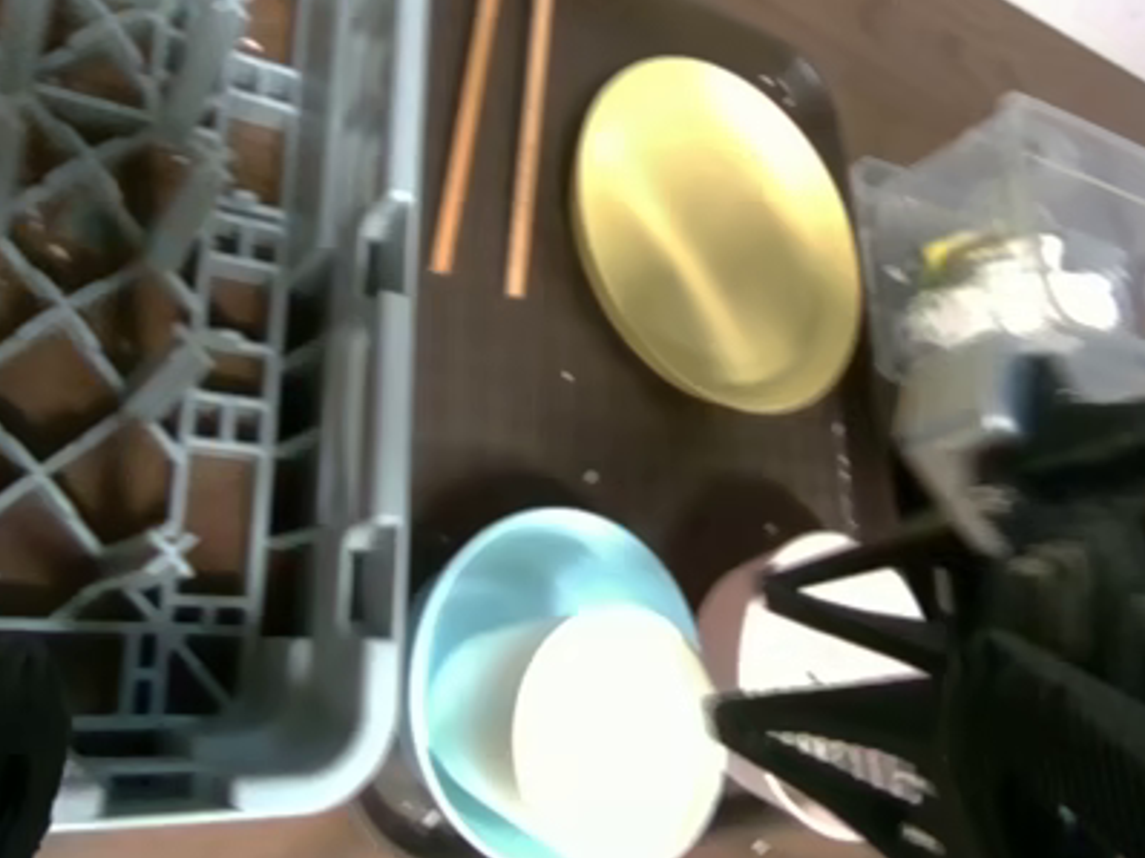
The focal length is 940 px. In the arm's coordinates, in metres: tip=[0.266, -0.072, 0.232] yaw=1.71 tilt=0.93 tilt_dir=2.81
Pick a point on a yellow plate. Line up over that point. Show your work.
Yellow plate: pixel (712, 223)
Where the gripper would land: (93, 676)
Error right in the picture ≈ 0.266 m
Error up in the picture ≈ 0.224 m
Picture right, in the arm's axes = (cos(yaw), sin(yaw)) = (cos(1.71), sin(1.71)) = (-0.139, 0.990)
Picture up, in the arm's axes = (-sin(yaw), cos(yaw)) = (-0.990, -0.139)
Move = error right × picture right + error up × picture up = 0.266 × (-0.139, 0.990) + 0.224 × (-0.990, -0.139) = (-0.259, 0.232) m
Target = tip + move = (0.266, -0.072) + (-0.259, 0.232) = (0.007, 0.160) m
Length of the move = √((-0.259)² + 0.232²) = 0.348 m
Already lined up (within 0.02 m)? 0.348 ≥ 0.02, so no
